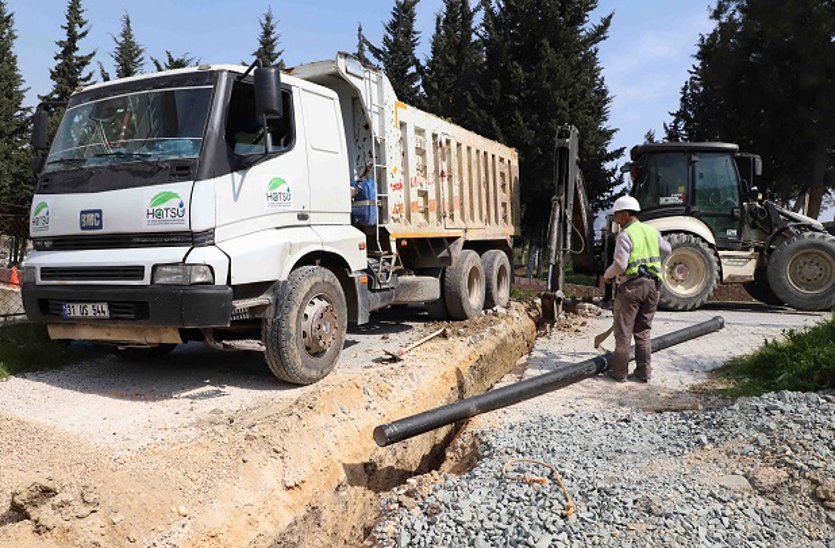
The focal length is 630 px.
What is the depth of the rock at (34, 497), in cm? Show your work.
Edges: (15, 513), (50, 480)
Actual size ≈ 24.7 cm
Size in the image = √((50 − 15)² + (513 − 480)²) = 48 px
Distance from the camera = focal length × actual size ÷ size in the image = 630 × 24.7 ÷ 48 = 324.2 cm
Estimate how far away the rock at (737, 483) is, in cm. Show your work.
Edges: (717, 481), (752, 487)
Actual size ≈ 20.0 cm
Size in the image = √((752 − 717)² + (487 − 481)²) = 36 px
Distance from the camera = focal length × actual size ÷ size in the image = 630 × 20.0 ÷ 36 = 350.0 cm
